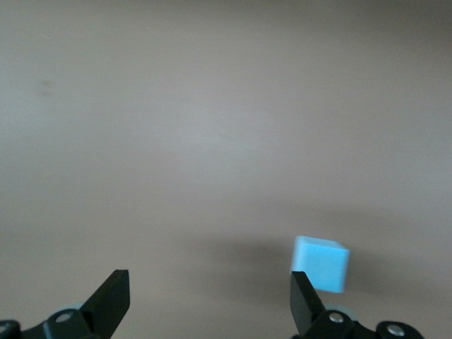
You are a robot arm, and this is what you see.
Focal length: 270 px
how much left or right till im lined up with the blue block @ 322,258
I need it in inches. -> right by 5.6 inches
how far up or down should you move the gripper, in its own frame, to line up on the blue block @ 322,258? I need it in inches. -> down by 3.0 inches
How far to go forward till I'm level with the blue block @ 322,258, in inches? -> about 8.4 inches
